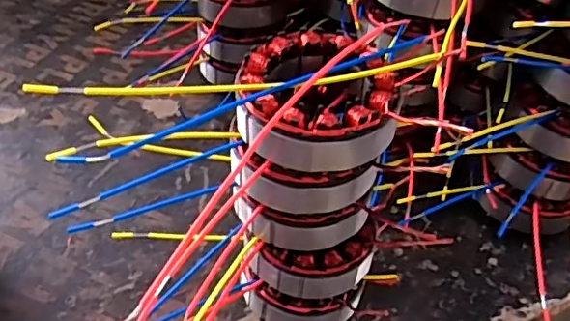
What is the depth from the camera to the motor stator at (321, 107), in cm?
31.0
